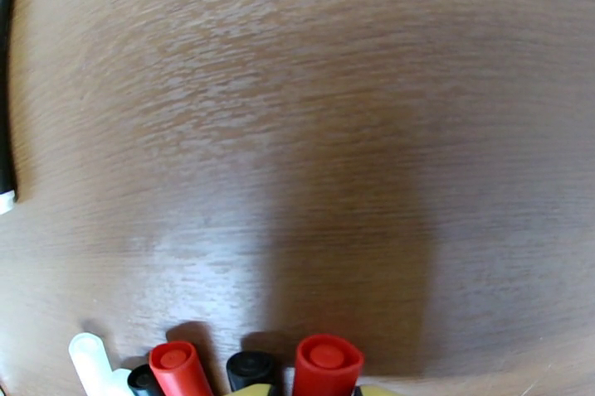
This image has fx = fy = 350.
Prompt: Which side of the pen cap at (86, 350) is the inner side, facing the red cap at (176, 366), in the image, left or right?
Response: right

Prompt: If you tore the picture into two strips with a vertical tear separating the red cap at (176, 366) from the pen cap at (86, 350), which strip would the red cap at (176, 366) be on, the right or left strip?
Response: right

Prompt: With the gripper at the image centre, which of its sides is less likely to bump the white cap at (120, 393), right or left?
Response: right

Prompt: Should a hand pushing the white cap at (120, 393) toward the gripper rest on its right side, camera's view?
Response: no

